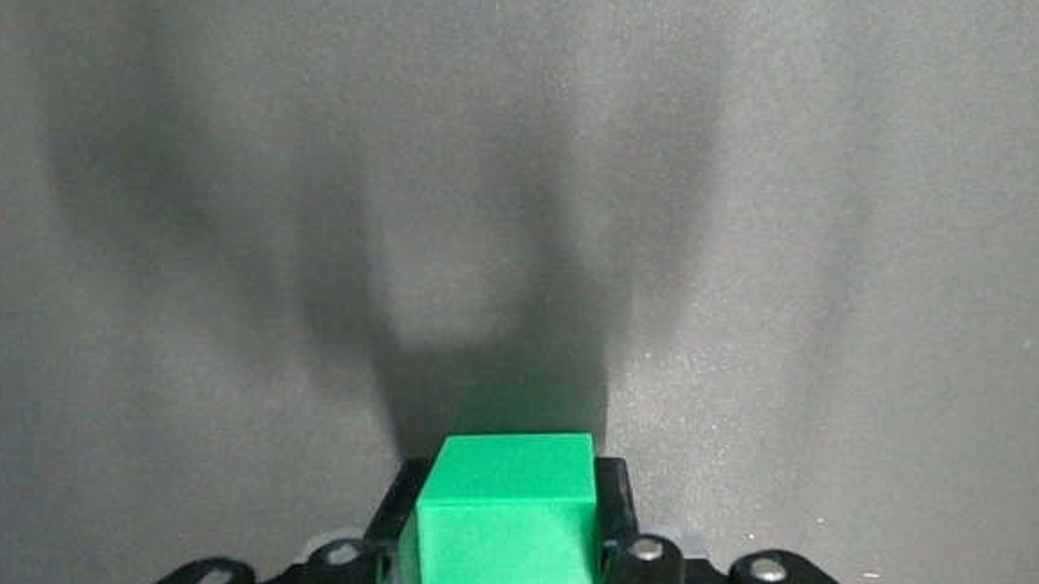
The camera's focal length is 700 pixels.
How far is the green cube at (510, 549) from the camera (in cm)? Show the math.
Real size ~ 3.2 cm
Edge pixels: (421, 549), (596, 549)
Size in the image = 596 - 421 = 175 px
Depth = focal length * real size / size in the image = 700 * 3.2 / 175 = 12.8 cm
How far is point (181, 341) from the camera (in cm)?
16.2
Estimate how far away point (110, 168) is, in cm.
14.9
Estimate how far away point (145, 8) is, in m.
0.139
